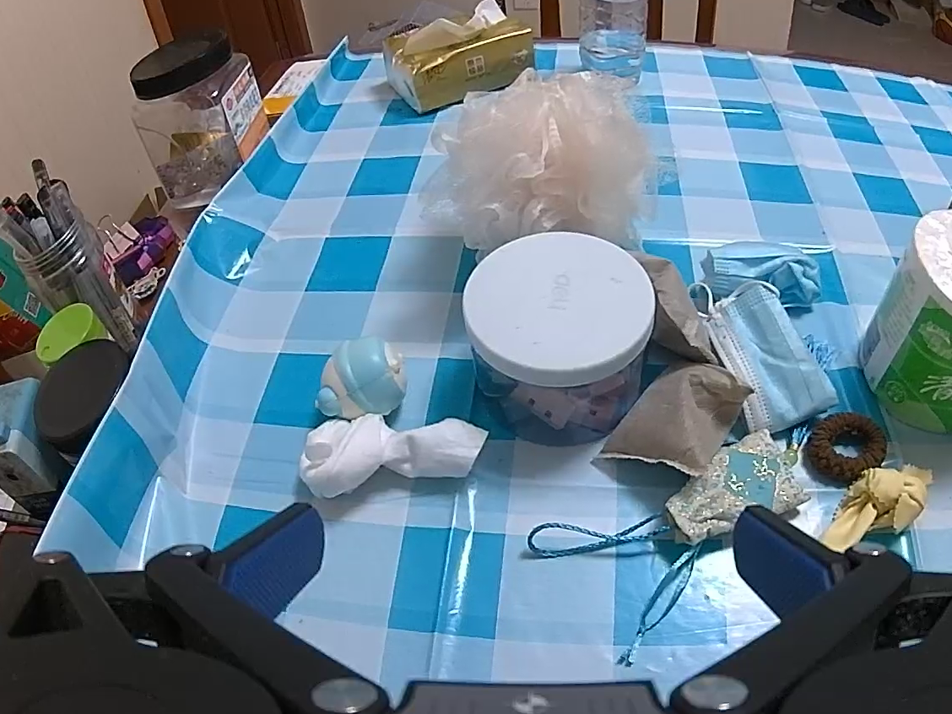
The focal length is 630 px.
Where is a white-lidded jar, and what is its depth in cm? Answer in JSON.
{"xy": [558, 310], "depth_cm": 30.9}
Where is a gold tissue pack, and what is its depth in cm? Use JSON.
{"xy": [450, 58], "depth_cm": 54.3}
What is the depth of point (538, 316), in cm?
30.8
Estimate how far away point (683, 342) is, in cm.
33.0
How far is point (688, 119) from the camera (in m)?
0.544
